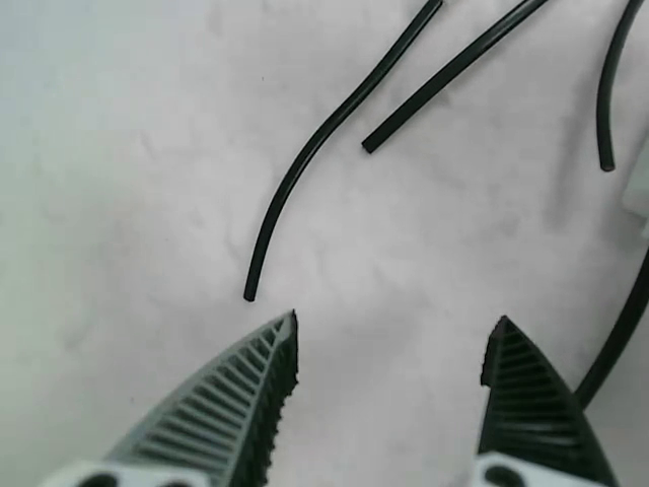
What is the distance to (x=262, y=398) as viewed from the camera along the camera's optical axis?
0.10 meters

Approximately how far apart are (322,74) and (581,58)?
0.08m

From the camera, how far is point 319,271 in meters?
0.15

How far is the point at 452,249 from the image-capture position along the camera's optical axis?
14.4 centimetres

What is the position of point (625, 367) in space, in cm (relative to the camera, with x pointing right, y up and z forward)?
(9.1, -3.8, 13.4)

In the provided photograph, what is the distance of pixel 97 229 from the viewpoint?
6.55 inches

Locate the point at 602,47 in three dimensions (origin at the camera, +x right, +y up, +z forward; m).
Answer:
(0.085, 0.056, 0.136)

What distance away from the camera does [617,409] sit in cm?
13.5

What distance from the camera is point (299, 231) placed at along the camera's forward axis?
152 millimetres

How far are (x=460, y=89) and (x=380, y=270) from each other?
0.202ft

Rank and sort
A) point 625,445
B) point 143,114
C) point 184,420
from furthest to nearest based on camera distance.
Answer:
point 143,114 > point 625,445 > point 184,420

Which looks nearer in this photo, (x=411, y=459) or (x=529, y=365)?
(x=529, y=365)

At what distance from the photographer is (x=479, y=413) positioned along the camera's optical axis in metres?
0.14

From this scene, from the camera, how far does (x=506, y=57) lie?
0.464 ft

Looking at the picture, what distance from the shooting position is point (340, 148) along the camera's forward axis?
151 mm

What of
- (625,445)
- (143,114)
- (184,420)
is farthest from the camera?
(143,114)

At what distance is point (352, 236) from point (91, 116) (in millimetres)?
104

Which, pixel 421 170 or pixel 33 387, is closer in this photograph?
pixel 421 170

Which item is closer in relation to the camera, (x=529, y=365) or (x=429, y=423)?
(x=529, y=365)

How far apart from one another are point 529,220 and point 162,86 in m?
0.13

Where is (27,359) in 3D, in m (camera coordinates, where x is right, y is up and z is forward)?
(-0.106, -0.045, 0.171)

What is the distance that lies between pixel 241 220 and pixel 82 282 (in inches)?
2.52
